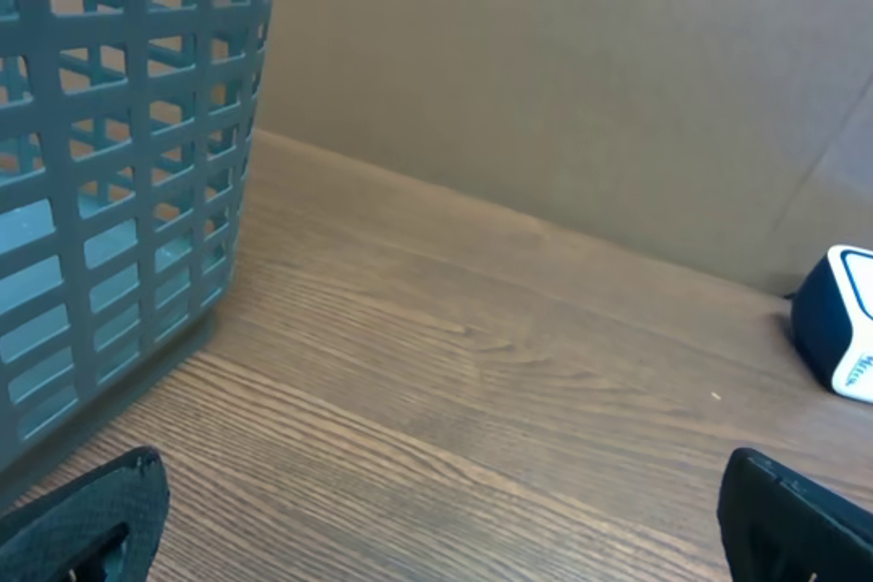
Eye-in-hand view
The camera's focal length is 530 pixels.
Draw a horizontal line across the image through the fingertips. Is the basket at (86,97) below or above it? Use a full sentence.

The basket at (86,97) appears above the fingertips in the image.

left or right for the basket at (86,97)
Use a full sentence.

To line up with the basket at (86,97), the gripper must shift left.

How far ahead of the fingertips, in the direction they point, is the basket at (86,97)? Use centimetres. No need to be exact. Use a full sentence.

Counting only the direction the gripper points, the basket at (86,97) is ahead of the jaw tips by 11 centimetres.

